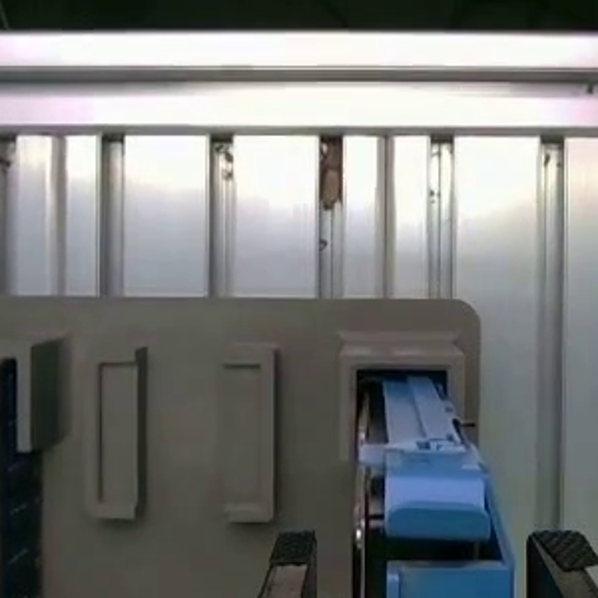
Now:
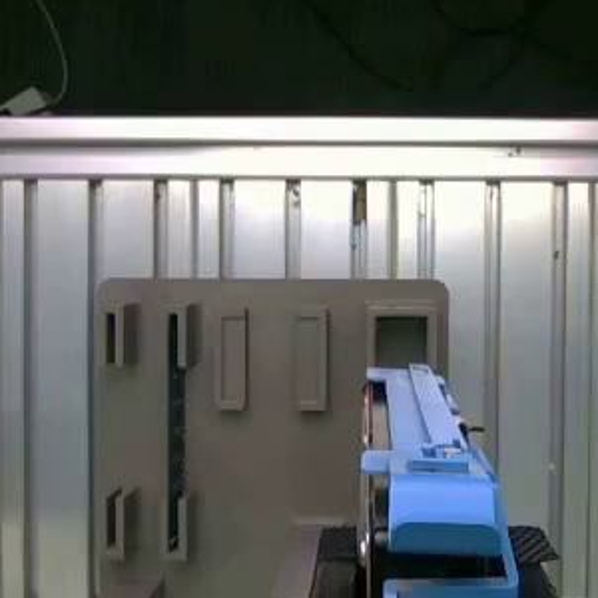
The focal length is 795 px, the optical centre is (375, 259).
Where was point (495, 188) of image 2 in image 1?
[554, 148]
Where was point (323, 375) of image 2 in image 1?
[269, 464]
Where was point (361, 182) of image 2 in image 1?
[335, 138]
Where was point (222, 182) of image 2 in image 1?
[105, 138]
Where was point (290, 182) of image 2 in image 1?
[216, 138]
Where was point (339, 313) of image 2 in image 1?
[296, 359]
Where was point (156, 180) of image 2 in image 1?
out of view
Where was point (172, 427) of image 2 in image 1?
[7, 555]
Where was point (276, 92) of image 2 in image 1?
hidden
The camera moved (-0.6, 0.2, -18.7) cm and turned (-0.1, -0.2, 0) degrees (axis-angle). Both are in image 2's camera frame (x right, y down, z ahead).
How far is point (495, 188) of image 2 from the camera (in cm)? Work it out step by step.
Same point in image 1: (554, 148)
Lens distortion: small
Corrected for the turn = (554, 148) rotated by (0.1, 0.2, 0) degrees = (557, 146)
Parallax in x = 557 - 495 = 62 px
Pixels from centre = 557 - 375 = 182 px
Depth = (focal length · move right - pixels from centre · move ahead) / parallax = (795 · (-0.6) - 182 · (-18.7)) / 62 = (-477 - (-3403.4)) / 62 = 2926.4 / 62 = 47.2 cm
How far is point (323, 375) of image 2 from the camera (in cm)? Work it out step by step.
Same point in image 1: (269, 464)
Lens distortion: small
Corrected for the turn = (269, 464) rotated by (0.1, 0.2, 0) degrees = (272, 462)
Parallax in y = 462 - 375 = 87 px
Pixels from centre = 462 - 259 = 203 px
Depth = (focal length · move down - pixels from centre · move ahead) / parallax = (795 · 0.2 - 203 · (-18.7)) / 87 = (159 - (-3796.1)) / 87 = 3955.1 / 87 = 45.5 cm
